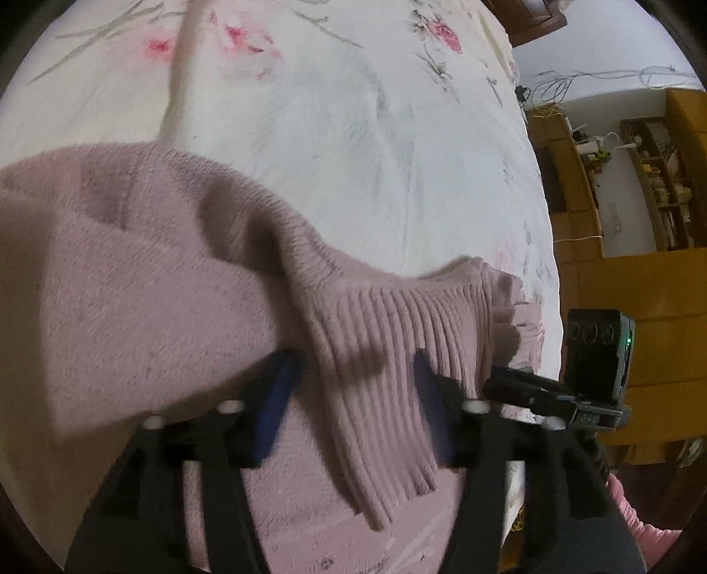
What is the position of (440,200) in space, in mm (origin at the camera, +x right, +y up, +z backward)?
(62, 66, -183)

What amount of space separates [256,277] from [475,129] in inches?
11.93

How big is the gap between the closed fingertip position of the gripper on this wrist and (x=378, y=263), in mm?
52

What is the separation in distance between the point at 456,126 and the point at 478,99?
16.0 centimetres

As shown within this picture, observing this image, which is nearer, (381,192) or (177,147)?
(177,147)

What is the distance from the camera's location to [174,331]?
0.241 ft

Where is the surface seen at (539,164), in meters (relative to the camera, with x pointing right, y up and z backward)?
(1.334, 0.924, -1.469)

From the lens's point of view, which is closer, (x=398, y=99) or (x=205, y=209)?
(x=205, y=209)

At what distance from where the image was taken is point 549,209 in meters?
1.42

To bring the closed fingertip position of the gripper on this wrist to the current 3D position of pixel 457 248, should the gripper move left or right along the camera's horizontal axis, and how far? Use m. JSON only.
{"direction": "right", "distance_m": 0.077}

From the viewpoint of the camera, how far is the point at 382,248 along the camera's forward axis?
0.474 ft

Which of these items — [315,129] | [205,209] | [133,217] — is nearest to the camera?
[133,217]

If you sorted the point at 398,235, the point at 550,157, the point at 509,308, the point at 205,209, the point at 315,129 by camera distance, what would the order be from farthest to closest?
the point at 550,157 → the point at 509,308 → the point at 398,235 → the point at 315,129 → the point at 205,209

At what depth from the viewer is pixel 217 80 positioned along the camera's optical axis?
0.263 feet

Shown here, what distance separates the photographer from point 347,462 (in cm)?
11.2

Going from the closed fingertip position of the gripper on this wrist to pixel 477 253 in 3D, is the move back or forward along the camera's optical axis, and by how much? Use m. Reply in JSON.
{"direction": "forward", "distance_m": 0.080}

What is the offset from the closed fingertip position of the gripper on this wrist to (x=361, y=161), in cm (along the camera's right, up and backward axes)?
(0.4, 10.7, -0.8)

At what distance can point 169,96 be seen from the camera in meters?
0.07

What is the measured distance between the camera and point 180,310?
0.249ft

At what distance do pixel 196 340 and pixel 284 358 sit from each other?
0.109 feet

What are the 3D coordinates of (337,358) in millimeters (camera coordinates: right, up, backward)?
(-7, -28, -111)

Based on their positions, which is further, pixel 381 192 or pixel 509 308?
pixel 509 308

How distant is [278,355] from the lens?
0.10 m

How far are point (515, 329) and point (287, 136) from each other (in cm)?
23.3

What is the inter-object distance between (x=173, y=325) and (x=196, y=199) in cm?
4.6

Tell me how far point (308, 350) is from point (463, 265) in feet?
0.45

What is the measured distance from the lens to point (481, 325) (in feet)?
0.63
